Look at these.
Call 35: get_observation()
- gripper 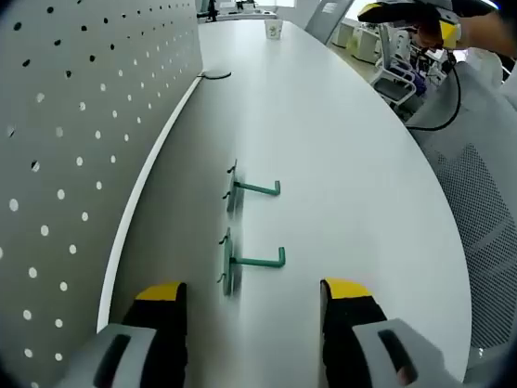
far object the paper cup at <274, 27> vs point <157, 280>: the paper cup at <274, 27>
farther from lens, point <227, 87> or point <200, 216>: point <227, 87>
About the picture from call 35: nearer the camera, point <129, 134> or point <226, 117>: point <129, 134>
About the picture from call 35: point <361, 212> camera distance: 15.5cm
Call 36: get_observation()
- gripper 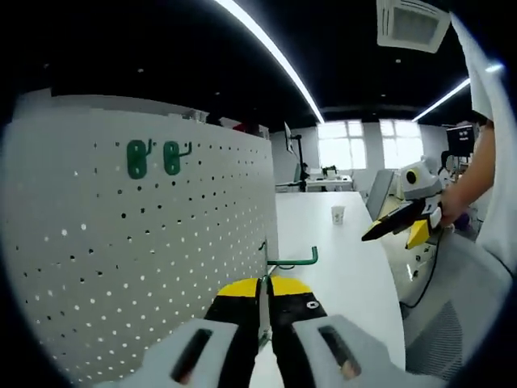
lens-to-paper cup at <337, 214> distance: 79.4cm
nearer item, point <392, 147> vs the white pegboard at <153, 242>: the white pegboard at <153, 242>
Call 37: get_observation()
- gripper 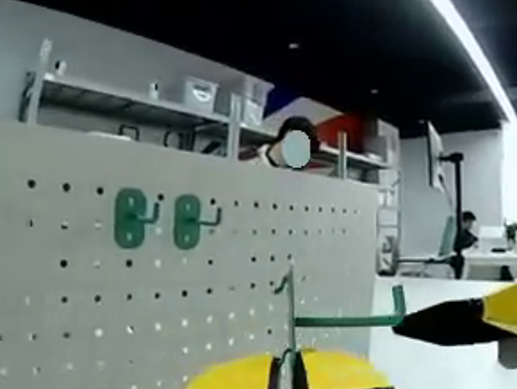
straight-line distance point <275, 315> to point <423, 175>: 531.2cm
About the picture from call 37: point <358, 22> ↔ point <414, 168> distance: 285.1cm
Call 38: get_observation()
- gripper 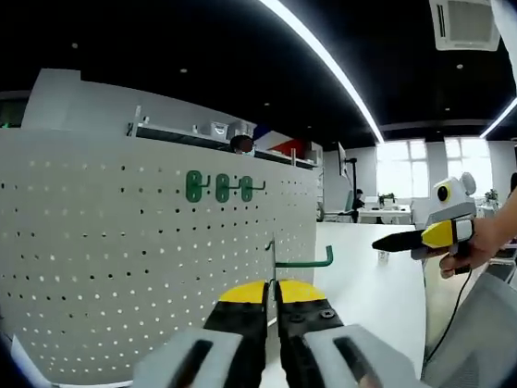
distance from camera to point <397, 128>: 374.9cm
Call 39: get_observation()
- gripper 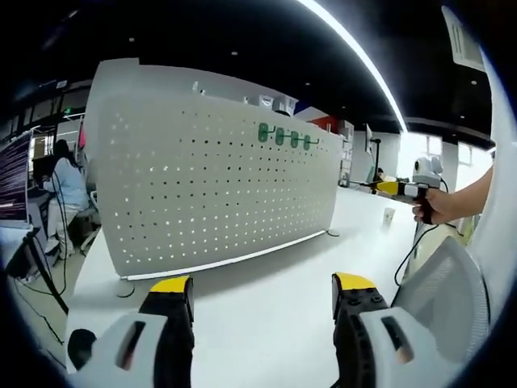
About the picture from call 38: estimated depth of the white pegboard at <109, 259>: 17.2cm
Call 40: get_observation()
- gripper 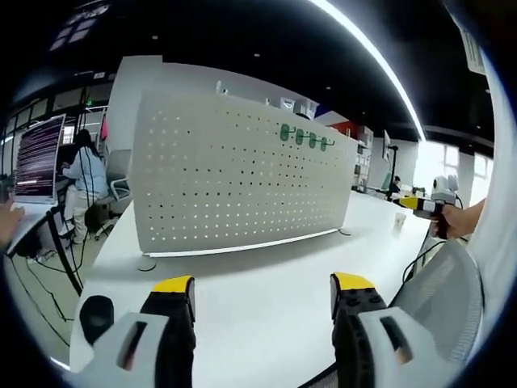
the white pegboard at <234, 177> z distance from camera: 38.2cm
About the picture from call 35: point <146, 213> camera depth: 15.1cm
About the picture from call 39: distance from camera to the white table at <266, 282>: 34.1cm
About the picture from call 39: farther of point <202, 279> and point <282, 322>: point <202, 279>
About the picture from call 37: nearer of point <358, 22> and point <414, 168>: point <358, 22>
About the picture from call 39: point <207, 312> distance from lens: 24.0cm
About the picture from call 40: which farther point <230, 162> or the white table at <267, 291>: point <230, 162>
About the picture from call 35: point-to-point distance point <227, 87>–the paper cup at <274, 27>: 50.1cm
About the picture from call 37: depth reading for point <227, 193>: 33.5cm
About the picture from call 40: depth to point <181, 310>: 6.6cm
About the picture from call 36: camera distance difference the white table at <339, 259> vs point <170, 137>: 28.9cm
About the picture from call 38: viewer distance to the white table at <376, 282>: 53.3cm
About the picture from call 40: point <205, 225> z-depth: 37.7cm
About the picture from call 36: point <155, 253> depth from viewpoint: 17.3cm
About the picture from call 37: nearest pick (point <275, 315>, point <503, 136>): point <275, 315>
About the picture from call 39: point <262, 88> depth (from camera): 295.2cm
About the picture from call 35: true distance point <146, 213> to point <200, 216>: 5.2cm
